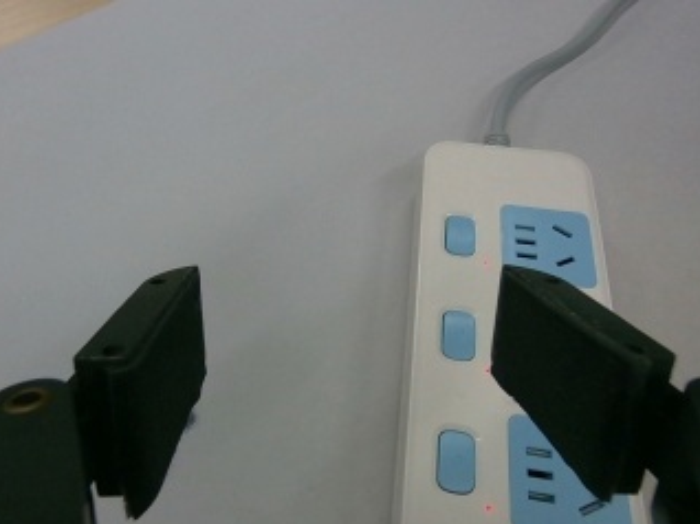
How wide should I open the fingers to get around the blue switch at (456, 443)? I'd estimate 1.2 cm.
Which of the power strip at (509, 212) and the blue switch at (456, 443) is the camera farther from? the power strip
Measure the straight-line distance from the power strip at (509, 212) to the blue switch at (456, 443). Roughly 9.6 cm in a straight line.
